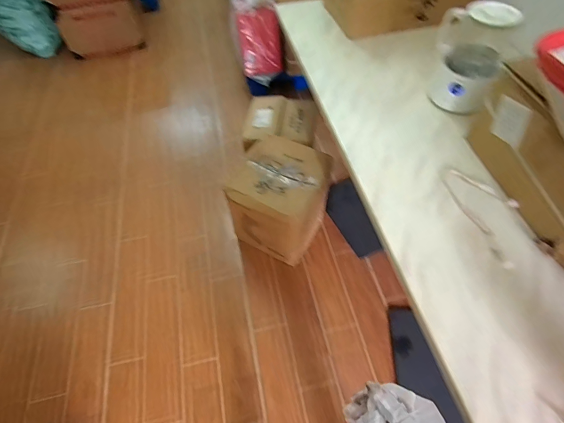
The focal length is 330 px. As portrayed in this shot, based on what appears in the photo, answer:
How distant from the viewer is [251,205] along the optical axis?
52.17 inches

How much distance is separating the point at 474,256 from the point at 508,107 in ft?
1.190

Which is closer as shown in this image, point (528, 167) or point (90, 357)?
point (528, 167)

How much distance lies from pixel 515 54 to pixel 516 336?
100.1 cm

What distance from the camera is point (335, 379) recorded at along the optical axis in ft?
4.139

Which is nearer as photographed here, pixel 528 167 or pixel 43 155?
pixel 528 167

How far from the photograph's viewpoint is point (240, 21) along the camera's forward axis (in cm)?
200.7

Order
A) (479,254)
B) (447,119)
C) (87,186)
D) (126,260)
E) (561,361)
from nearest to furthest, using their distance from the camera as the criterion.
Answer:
1. (561,361)
2. (479,254)
3. (447,119)
4. (126,260)
5. (87,186)

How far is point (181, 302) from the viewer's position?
1.458m

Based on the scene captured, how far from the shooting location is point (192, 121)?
2.200 metres

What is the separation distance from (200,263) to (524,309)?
4.100ft

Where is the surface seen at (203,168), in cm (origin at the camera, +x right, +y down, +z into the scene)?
(-45.5, -24.8, 188.9)

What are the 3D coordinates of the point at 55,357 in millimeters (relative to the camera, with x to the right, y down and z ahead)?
(-914, 589, 1323)

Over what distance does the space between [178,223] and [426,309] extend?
4.297 feet

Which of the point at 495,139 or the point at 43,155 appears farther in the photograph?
the point at 43,155

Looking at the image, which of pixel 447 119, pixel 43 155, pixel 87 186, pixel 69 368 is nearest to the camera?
pixel 447 119

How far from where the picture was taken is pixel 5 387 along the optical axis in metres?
1.264

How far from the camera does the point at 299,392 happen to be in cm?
124.4

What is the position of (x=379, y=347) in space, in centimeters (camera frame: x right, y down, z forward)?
(39.4, 54.8, 132.2)

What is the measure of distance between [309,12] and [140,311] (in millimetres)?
1469

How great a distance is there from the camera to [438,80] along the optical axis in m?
1.006

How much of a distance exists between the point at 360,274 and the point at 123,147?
1.662 meters

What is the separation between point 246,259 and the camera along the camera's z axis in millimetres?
1572
